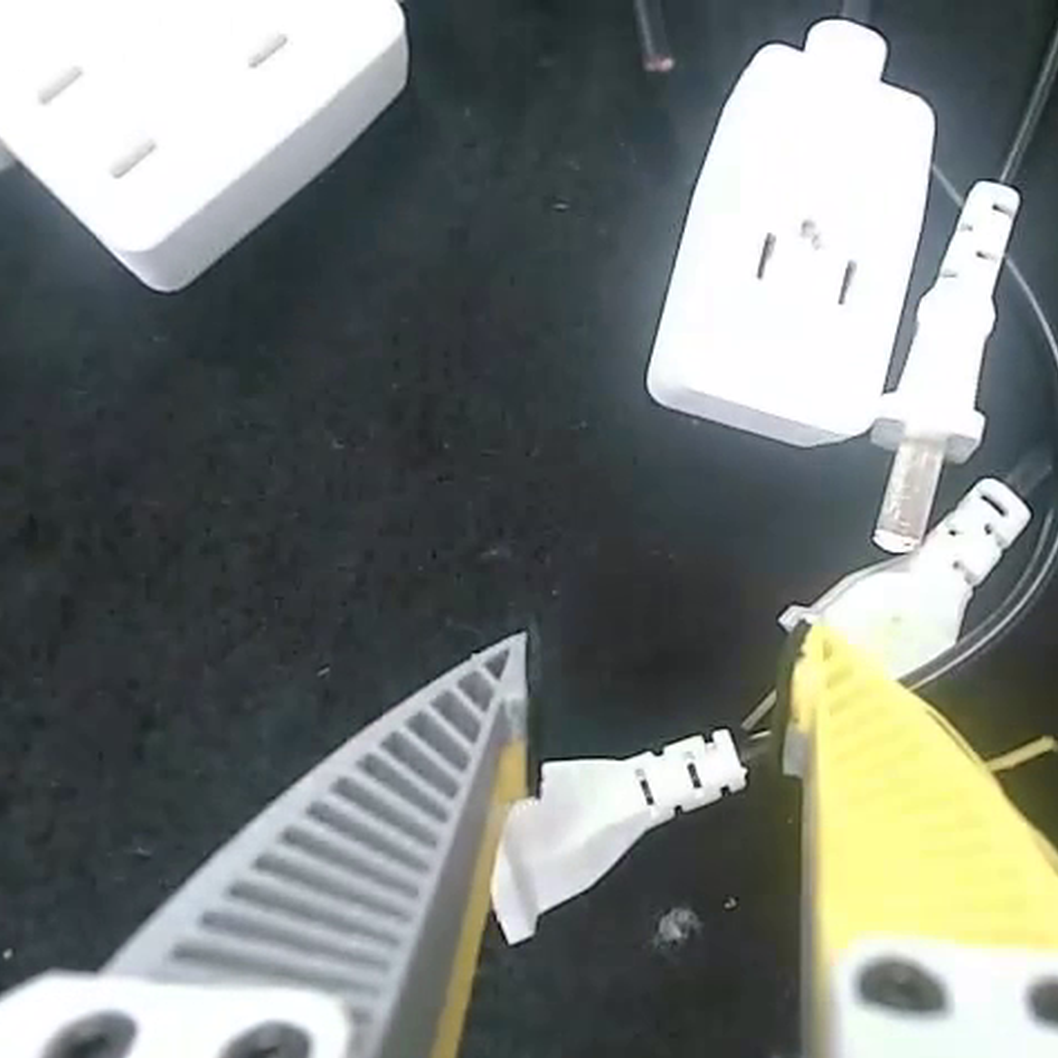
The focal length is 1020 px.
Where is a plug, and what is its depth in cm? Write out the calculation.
Location: (786, 300)
Opposite edges: (692, 201), (914, 256)
Span in pixels = √((914 − 692)² + (256 − 201)²) = 229 px
True span ≈ 3.2 cm
Depth = focal length × true span ÷ span in pixels = 1020 × 3.2 ÷ 229 = 14.3 cm
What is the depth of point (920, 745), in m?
0.104
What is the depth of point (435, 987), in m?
0.086
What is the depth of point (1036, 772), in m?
0.159
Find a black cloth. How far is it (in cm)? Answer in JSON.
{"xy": [253, 497], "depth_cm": 14.8}
